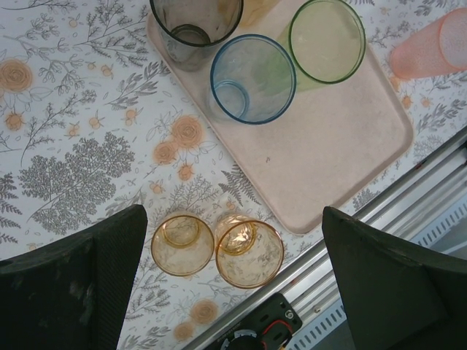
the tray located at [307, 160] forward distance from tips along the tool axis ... 21.7 centimetres
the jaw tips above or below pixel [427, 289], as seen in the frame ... above
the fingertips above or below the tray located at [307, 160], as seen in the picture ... below
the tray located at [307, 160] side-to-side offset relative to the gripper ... 11.3 centimetres right
